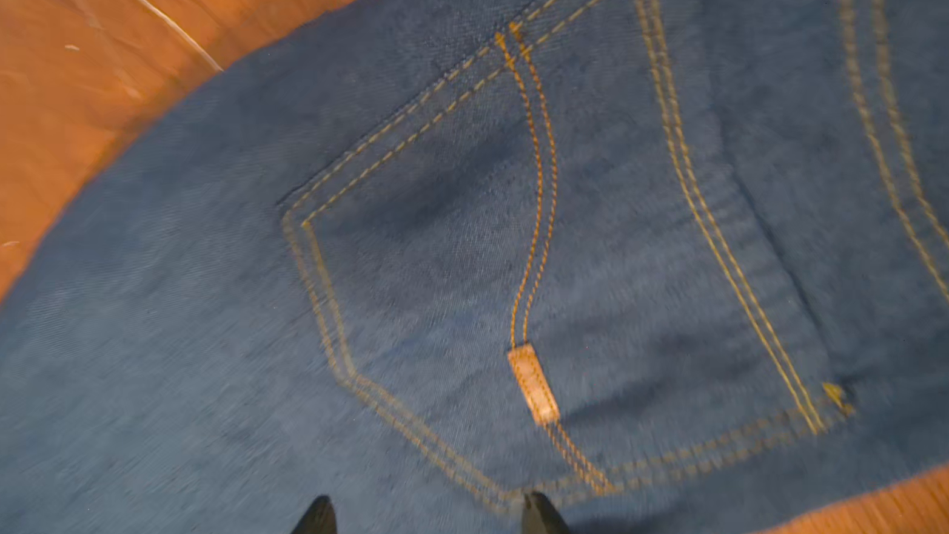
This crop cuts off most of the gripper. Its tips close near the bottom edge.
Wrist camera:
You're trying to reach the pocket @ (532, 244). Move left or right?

Right.

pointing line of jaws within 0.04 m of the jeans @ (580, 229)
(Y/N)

N.

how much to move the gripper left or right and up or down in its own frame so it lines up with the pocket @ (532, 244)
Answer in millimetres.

37 mm to the right, 37 mm up.

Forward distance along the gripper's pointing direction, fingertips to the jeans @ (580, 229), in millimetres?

About 66 mm.

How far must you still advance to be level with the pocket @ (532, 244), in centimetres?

About 6.8 cm.

